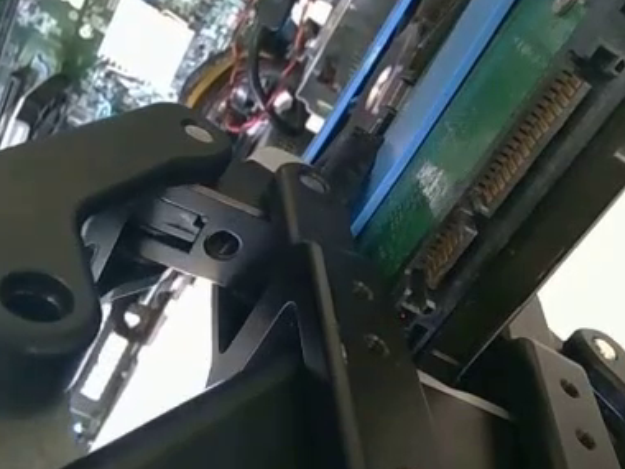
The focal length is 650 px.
> Pixel <592, 28> — depth?
A: 21 mm
B: 88 mm
C: 43 mm
B
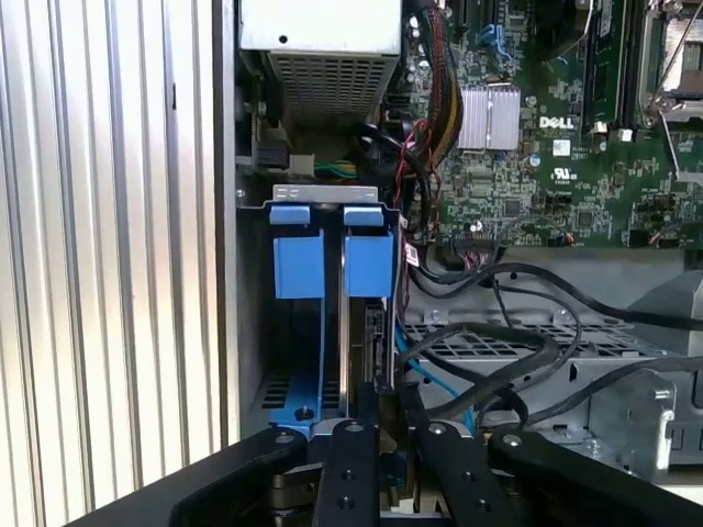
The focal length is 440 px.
> Pixel <275, 351> — depth?
A: 653 mm
B: 324 mm
B
